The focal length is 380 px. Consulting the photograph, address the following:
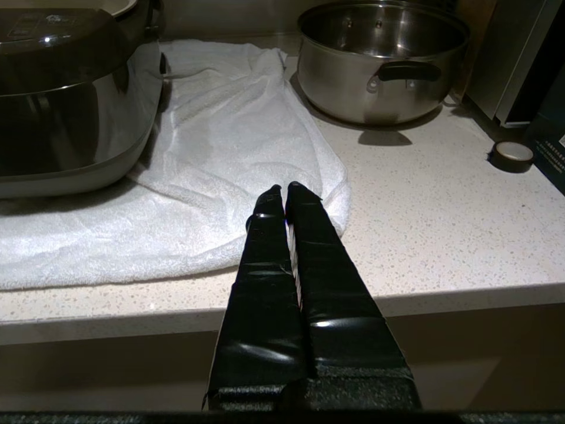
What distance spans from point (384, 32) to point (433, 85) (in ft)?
0.670

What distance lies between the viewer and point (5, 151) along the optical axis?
0.343m

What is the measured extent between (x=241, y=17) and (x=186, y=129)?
0.337 meters

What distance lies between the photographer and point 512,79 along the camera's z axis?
0.524 m

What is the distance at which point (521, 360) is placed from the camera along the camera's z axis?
542 millimetres

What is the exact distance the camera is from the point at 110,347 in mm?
397

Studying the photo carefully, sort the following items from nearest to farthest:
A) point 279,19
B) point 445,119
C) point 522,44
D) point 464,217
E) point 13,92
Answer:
1. point 13,92
2. point 464,217
3. point 522,44
4. point 445,119
5. point 279,19

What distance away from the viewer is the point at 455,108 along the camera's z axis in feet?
2.109

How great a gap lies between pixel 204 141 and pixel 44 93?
234 mm

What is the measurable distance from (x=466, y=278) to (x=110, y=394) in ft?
1.558

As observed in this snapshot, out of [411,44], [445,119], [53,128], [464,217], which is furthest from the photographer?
[411,44]

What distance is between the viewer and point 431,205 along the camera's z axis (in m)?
0.473

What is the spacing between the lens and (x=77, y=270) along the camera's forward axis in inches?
14.25

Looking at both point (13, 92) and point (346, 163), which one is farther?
point (346, 163)

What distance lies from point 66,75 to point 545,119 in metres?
0.576

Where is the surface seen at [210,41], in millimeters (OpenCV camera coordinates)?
(-148, -344, 752)

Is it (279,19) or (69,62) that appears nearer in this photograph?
(69,62)

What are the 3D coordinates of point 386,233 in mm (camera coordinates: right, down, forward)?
(115, 25, 437)

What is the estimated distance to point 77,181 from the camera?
1.276 feet

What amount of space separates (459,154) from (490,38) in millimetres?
176

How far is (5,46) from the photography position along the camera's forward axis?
0.964ft

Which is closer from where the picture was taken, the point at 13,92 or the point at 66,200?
the point at 13,92

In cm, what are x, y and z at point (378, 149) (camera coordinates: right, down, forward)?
(13.6, -9.0, 55.6)
